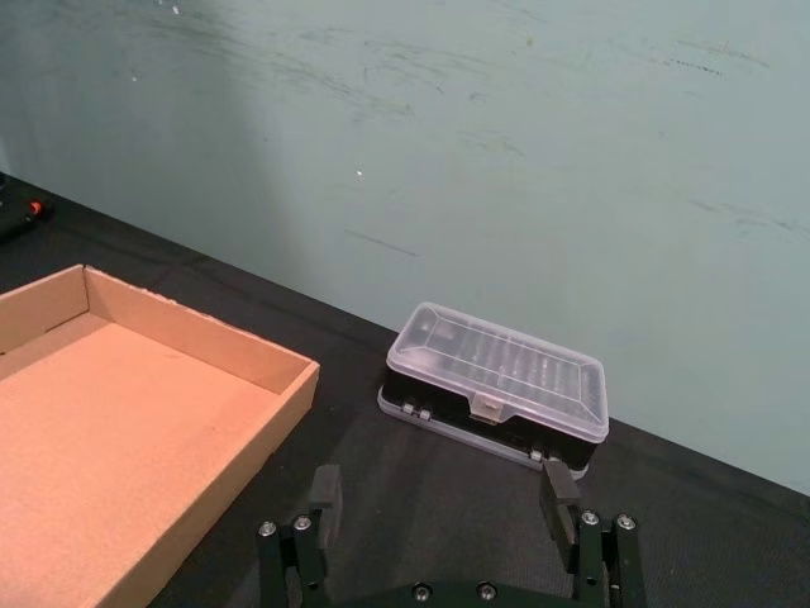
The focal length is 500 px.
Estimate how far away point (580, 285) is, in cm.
64.1
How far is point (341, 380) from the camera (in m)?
0.380
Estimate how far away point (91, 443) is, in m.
0.283
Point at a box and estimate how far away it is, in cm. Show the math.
Location: (499, 389)
Edges: (388, 352), (607, 428)
Apparent size = √((607 - 388)² + (428 - 352)²) = 232 px
Actual size ≈ 15.3 cm
Distance = focal length × actual size / apparent size = 500 × 15.3 / 232 = 33.0 cm
